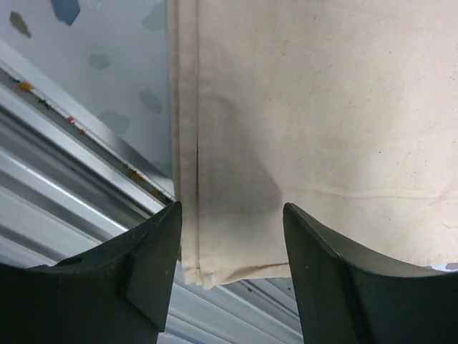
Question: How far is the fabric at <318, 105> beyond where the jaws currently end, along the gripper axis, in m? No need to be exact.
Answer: 0.03 m more.

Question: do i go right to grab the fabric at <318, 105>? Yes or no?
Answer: Yes.

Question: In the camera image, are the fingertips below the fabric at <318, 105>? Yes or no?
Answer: Yes.

